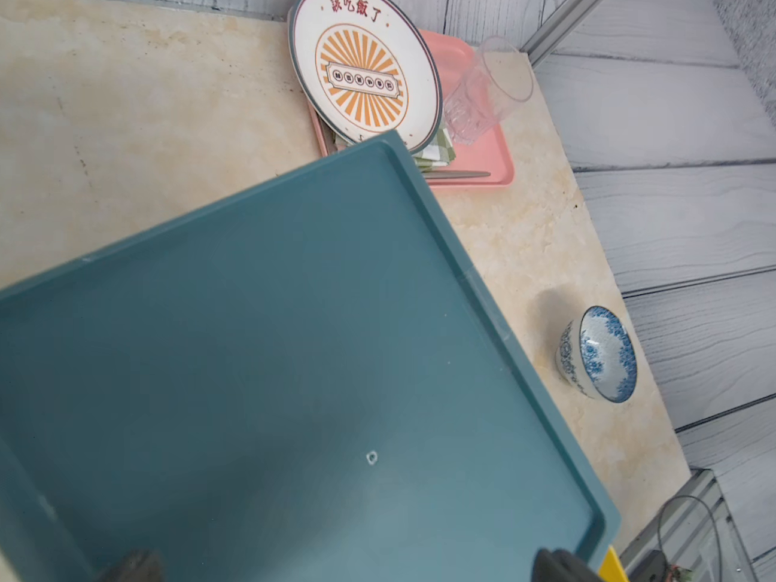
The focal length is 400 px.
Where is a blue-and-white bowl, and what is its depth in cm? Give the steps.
Location: (583, 363)
Edge pixels: (572, 321), (627, 399)
Apparent size = √((627 − 572)² + (399 − 321)²) = 95 px
Real size ≈ 12.0 cm
Depth = focal length × real size ÷ apparent size = 400 × 12.0 ÷ 95 = 50.5 cm
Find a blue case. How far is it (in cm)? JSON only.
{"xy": [168, 398], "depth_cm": 11.5}
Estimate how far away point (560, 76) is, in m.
0.68
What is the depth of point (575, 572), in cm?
8.2
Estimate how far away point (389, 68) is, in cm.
48.6
